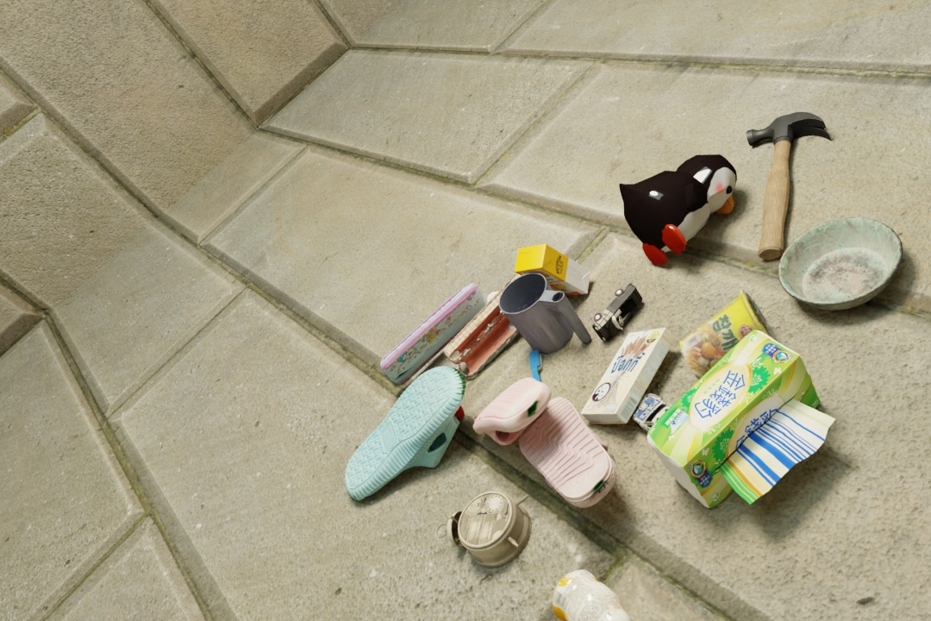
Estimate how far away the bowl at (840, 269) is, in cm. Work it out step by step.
Edge pixels: (779, 262), (900, 262)
Real size ≈ 16.1 cm
Size in pixels = 900 − 779 = 121 px
Focal length ≈ 790 px
Depth = focal length × real size / size in pixels = 790 × 16.1 / 121 = 105.1 cm
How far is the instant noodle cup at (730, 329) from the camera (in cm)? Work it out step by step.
Edge pixels: (683, 357), (760, 311)
Real size ≈ 11.7 cm
Size in pixels = √((760 − 683)² + (357 − 311)²) = 90 px
Depth = focal length × real size / size in pixels = 790 × 11.7 / 90 = 102.7 cm
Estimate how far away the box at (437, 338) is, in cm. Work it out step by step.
Edge pixels: (386, 376), (481, 292)
Real size ≈ 22.0 cm
Size in pixels = √((481 − 386)² + (376 − 292)²) = 127 px
Depth = focal length × real size / size in pixels = 790 × 22.0 / 127 = 136.9 cm
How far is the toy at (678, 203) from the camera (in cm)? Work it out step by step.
Edge pixels: (624, 217), (736, 174)
Real size ≈ 18.8 cm
Size in pixels = √((736 − 624)² + (217 − 174)²) = 120 px
Depth = focal length × real size / size in pixels = 790 × 18.8 / 120 = 123.8 cm
